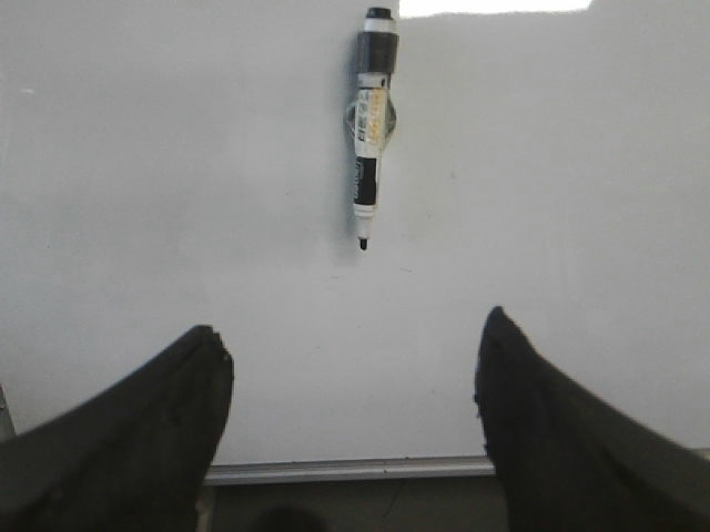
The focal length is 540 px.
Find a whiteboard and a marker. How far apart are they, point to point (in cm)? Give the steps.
Whiteboard: pixel (175, 172), depth ~ 34.0 cm
Marker: pixel (373, 116), depth ~ 30.4 cm
Difference across the image ~ 12.5 cm
Depth difference = 34.0 - 30.4 = 3.6 cm
Total distance = sqrt(difference across the image**2 + depth difference**2) = sqrt(12.5**2 + 3.6**2) = 13.0 cm
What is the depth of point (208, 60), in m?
0.32
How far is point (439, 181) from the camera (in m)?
0.34
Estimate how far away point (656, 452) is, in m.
0.07
